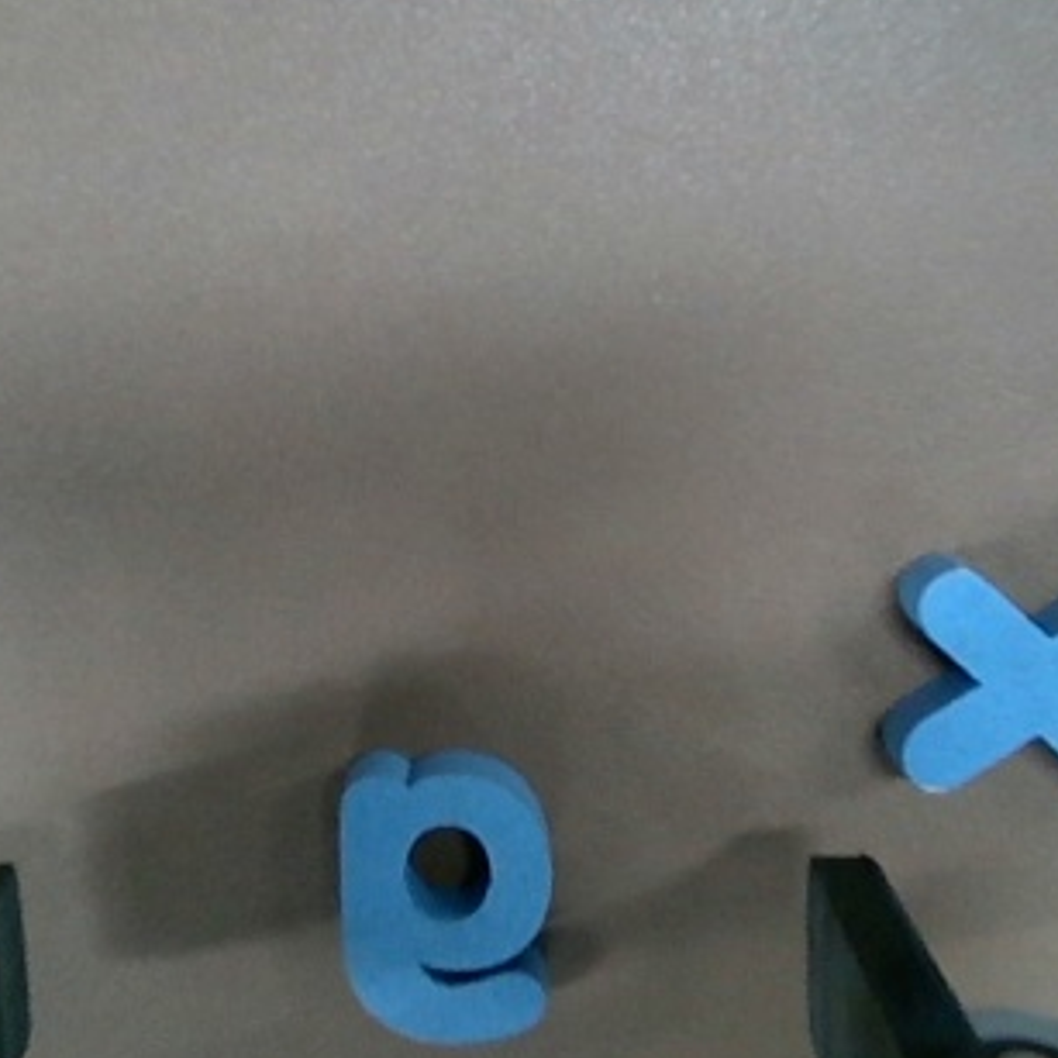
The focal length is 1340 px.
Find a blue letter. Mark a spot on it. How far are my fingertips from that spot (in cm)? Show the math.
Where the fingertips would meet: at (419, 880), depth ≈ 16.4 cm
Blue letter: at (442, 959), depth ≈ 14.9 cm
Ahead = object depth - fingertip depth = 14.9 - 16.4 = -1.5 cm
Right of the fingertips ≈ 0.4 cm
Down from the fingertips ≈ 0.3 cm
Straight-line distance = sqrt(ahead^2 + right^2 + down^2) = sqrt((-1.5)^2 + 0.4^2 + 0.3^2) = 1.6 cm
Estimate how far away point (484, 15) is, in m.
0.138
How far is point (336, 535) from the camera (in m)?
0.147
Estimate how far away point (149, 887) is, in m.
0.154
